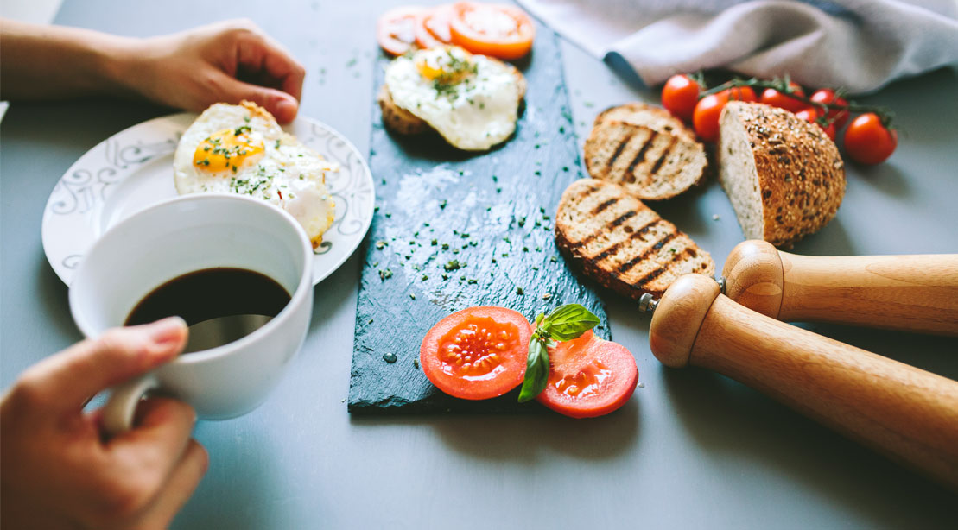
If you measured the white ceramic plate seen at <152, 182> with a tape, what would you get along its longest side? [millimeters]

Looks like 196 mm.

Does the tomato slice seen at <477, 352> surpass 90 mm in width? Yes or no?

no

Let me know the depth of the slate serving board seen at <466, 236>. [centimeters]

Depth: 44.3 cm.

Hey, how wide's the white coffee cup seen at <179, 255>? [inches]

Close to 3.7 in.

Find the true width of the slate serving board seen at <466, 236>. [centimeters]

My estimate is 15.9 cm.

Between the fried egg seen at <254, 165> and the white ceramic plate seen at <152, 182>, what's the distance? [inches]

About 3.1 in apart.

